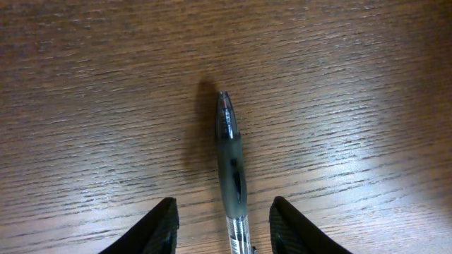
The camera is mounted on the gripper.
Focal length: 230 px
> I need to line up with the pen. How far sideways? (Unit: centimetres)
0.2 centimeters right.
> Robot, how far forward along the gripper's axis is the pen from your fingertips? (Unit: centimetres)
0.5 centimeters.
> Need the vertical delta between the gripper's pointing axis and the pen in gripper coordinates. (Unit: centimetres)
2.3 centimeters up.
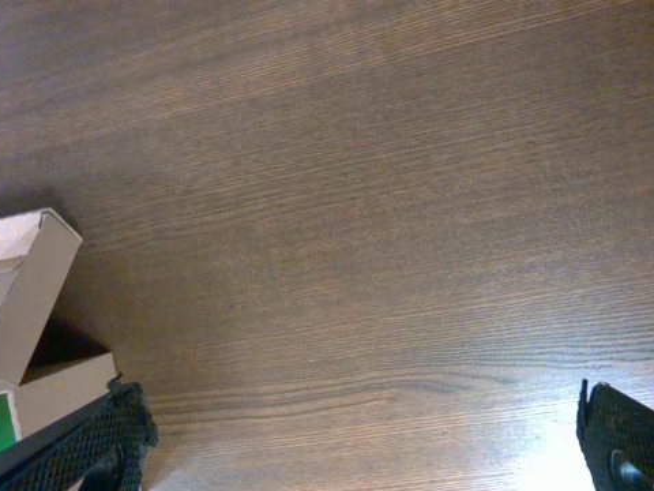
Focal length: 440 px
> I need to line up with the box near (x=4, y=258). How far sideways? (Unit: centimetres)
32.5 centimeters left.
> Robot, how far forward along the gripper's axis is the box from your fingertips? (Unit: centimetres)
27.5 centimeters.
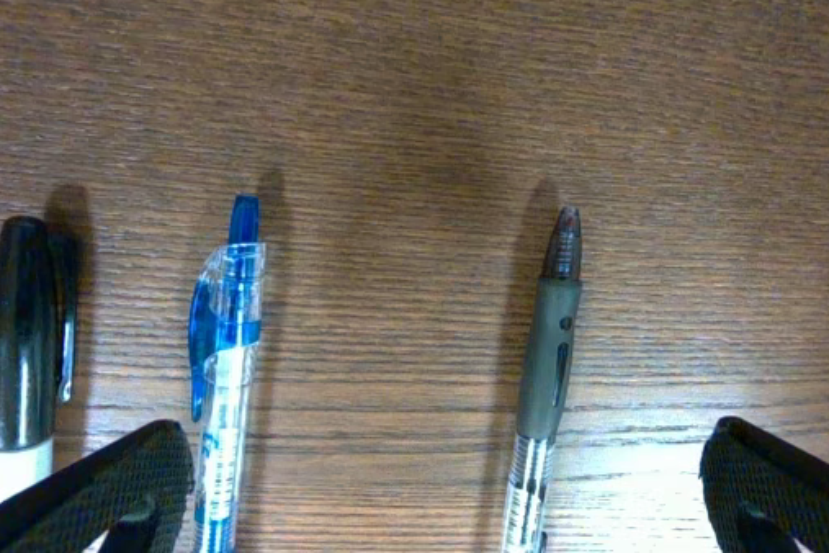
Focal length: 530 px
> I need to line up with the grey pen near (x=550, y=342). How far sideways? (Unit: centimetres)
2.3 centimeters right.
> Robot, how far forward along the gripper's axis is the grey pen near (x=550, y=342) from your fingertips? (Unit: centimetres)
3.4 centimeters.
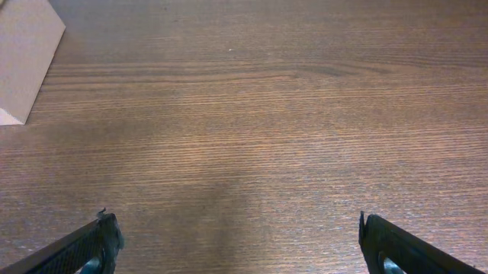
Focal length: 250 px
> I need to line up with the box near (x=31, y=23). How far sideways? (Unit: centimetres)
19.8 centimeters left.
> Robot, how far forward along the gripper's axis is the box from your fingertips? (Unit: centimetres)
18.0 centimeters.
